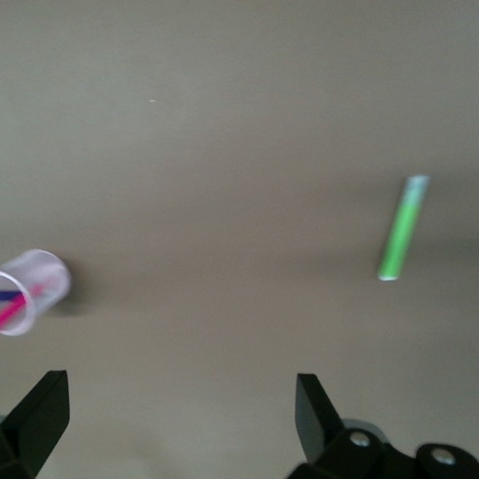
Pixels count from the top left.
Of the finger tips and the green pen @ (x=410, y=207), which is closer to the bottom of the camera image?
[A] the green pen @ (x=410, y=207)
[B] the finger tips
B
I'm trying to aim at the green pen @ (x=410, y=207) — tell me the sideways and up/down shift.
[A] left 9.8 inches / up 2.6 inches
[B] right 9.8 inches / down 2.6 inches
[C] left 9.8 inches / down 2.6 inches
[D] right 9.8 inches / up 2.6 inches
D
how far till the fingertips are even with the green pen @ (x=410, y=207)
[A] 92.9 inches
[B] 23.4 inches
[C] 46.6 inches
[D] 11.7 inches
D
